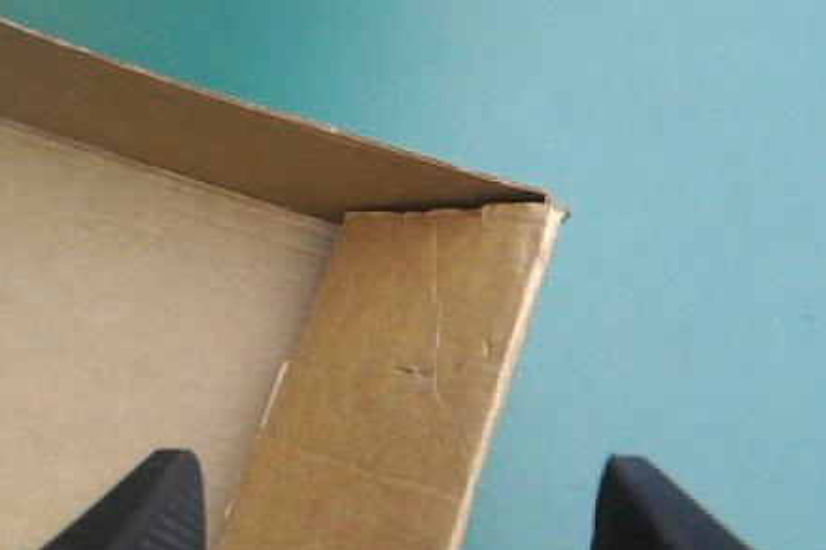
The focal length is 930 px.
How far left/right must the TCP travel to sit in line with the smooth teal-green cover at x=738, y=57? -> 14.5 centimeters right, more or less.
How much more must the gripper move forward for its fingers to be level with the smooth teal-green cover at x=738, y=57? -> Looks like 30.0 centimeters.
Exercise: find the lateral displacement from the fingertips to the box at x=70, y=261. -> 13.0 centimeters left to line up with the box at x=70, y=261.
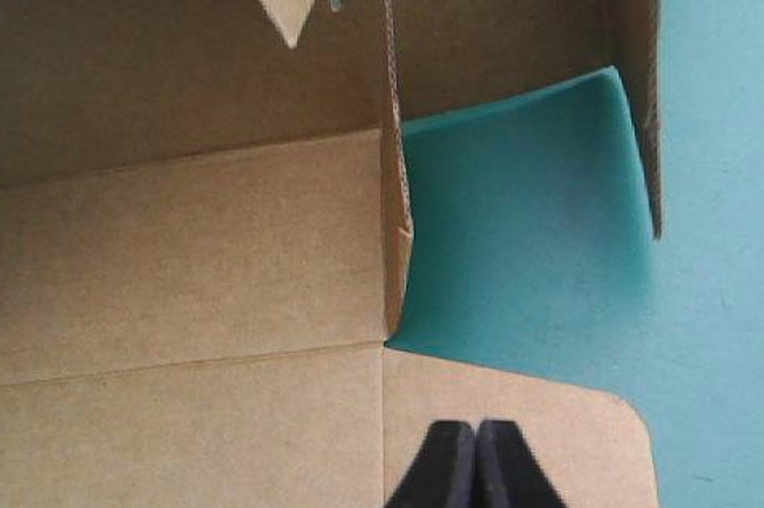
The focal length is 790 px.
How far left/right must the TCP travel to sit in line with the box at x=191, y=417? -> 11.1 centimeters left, more or less.
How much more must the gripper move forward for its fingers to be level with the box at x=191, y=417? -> Looks like 17.2 centimeters.
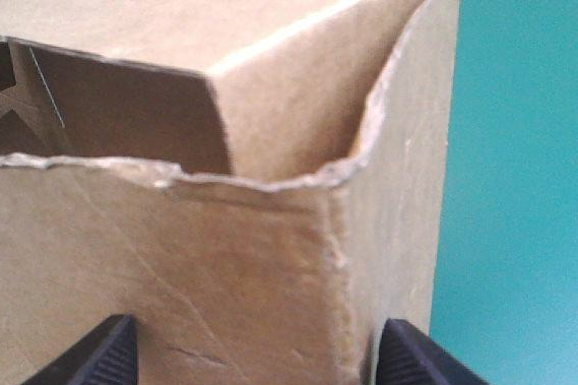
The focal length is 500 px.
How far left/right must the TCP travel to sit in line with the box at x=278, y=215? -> 0.3 centimeters right, more or less.
